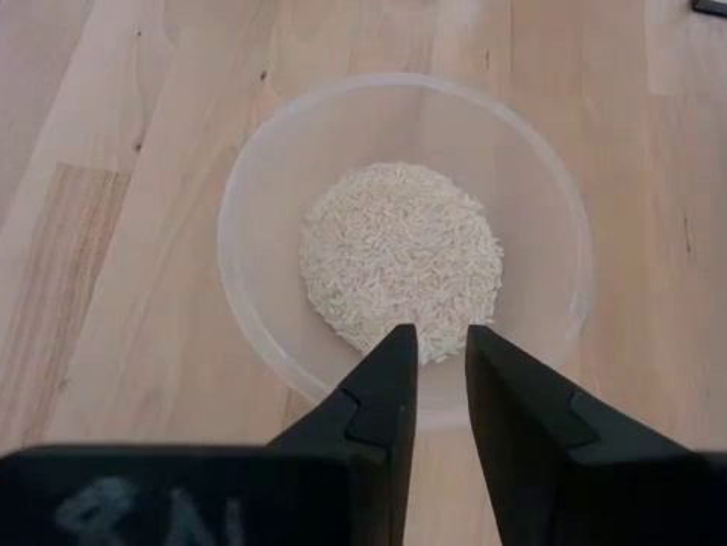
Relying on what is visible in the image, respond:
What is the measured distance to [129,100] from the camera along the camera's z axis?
10.17 inches

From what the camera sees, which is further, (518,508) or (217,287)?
(217,287)

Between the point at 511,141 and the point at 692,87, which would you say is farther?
the point at 692,87

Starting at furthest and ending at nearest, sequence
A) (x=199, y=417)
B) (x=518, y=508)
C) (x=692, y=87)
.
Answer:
1. (x=692, y=87)
2. (x=199, y=417)
3. (x=518, y=508)

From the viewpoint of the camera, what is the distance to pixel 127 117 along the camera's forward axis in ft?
0.837

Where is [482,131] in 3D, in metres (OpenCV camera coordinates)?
(0.058, -0.068, 0.233)

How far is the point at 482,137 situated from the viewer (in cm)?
23.5

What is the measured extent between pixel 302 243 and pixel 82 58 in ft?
0.516

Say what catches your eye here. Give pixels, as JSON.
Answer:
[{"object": "glass bowl", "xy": [403, 258]}]

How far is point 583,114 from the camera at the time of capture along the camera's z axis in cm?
28.8

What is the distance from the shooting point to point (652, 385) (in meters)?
0.242

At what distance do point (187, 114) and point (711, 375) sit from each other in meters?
0.308

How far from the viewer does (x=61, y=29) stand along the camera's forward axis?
26.8 cm

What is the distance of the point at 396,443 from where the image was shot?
6.3 cm

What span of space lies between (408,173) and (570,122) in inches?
4.49

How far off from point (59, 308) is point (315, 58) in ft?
0.598

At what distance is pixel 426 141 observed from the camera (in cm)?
24.6

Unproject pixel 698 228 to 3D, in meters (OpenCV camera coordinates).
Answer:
(0.196, -0.026, 0.273)
